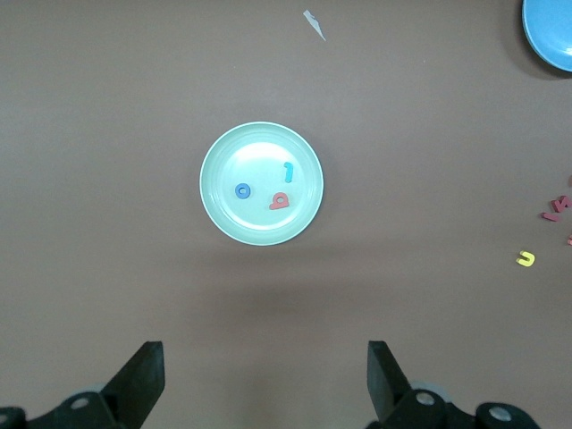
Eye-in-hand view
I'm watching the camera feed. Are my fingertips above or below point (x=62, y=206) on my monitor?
Below.
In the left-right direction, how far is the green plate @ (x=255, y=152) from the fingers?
Left by 4.5 cm.
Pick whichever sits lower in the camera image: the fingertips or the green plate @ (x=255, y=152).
The fingertips.
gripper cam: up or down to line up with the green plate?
Up.
